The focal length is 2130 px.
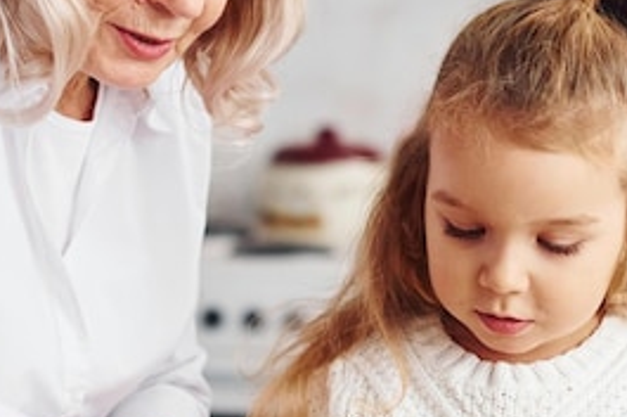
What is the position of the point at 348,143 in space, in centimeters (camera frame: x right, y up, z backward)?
(6, 12, -381)

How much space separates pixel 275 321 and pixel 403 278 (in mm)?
1702

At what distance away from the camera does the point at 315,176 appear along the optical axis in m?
3.52

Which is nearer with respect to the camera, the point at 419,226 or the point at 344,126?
the point at 419,226

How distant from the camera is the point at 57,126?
171 cm

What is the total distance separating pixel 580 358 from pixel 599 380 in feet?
0.08

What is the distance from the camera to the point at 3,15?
1565 mm

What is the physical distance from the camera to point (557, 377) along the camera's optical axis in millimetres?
1613

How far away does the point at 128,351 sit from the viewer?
1.78 m

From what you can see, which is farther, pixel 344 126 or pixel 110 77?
pixel 344 126

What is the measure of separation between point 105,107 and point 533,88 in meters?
0.40

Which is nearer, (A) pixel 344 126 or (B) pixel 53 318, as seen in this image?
(B) pixel 53 318

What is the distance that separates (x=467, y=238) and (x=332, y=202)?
6.44ft

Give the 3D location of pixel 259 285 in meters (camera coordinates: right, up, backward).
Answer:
(-0.09, -0.12, -3.40)

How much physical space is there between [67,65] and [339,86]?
2.37 meters

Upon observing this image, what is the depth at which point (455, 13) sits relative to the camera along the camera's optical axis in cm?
389

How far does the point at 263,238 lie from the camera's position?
360 centimetres

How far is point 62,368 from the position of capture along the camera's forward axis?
1707 millimetres

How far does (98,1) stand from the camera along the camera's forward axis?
1.59m

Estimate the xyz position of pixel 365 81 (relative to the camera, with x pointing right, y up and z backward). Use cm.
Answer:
(10, 23, -392)

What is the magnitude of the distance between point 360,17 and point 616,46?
90.9 inches
